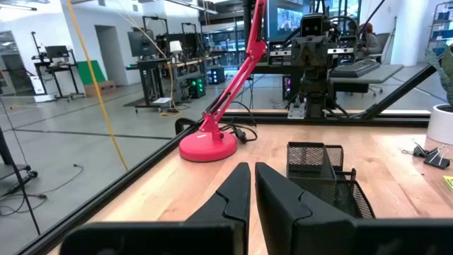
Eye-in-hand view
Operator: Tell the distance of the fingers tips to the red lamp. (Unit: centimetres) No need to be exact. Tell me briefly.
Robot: 44 centimetres, roughly.
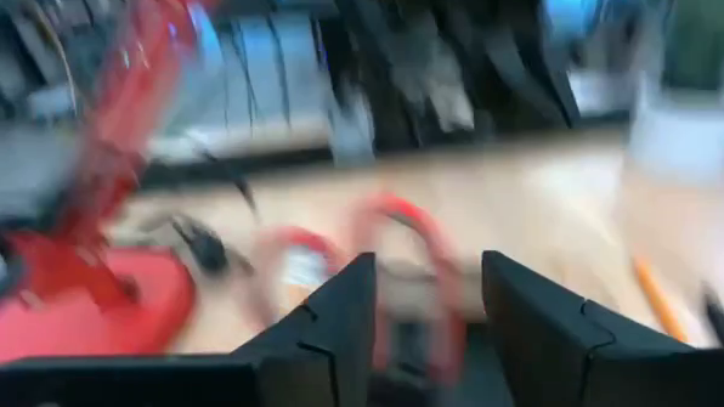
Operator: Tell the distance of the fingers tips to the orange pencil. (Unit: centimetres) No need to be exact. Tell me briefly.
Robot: 26 centimetres, roughly.
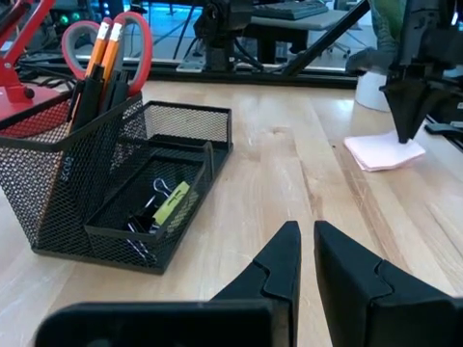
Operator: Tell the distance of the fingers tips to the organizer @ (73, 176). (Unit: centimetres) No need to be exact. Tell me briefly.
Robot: 17 centimetres, roughly.
